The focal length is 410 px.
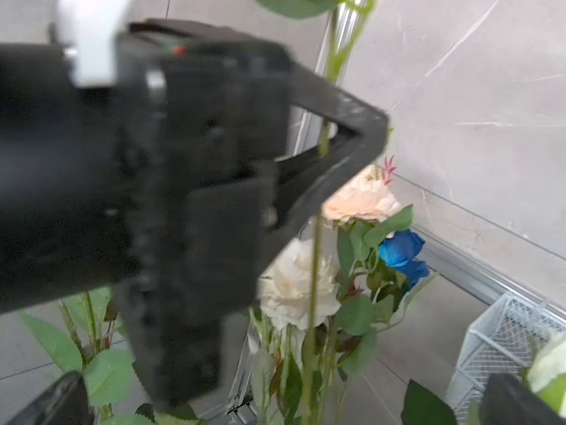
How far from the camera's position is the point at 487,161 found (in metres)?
0.495

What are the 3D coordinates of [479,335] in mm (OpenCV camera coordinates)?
(187, 106, 403)

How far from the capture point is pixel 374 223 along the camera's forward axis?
0.342 metres

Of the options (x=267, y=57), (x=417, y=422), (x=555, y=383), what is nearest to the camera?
(x=267, y=57)

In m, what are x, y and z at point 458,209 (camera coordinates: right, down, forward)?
(0.227, -0.007, 0.530)

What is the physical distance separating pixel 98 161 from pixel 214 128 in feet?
0.090

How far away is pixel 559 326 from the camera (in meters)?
0.437

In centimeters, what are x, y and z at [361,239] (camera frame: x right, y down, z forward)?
(6.2, 1.8, 33.1)

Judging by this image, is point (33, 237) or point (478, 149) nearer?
point (33, 237)

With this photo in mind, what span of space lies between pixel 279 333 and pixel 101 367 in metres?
0.122

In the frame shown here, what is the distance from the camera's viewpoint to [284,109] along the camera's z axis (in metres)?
0.072

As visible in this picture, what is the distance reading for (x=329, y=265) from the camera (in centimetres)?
31.8

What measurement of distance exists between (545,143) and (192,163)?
49.7 cm

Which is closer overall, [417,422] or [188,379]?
[188,379]

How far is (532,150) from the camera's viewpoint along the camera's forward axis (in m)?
0.457

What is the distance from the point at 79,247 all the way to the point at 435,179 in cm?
53.0

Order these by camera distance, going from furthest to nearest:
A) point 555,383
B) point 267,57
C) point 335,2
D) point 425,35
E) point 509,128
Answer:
1. point 425,35
2. point 509,128
3. point 555,383
4. point 335,2
5. point 267,57

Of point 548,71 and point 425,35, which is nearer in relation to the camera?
point 548,71

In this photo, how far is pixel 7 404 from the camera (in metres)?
0.537

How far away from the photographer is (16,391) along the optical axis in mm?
538

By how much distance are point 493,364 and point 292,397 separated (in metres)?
0.233

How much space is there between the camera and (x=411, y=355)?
600 mm

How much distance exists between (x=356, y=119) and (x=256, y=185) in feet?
0.235
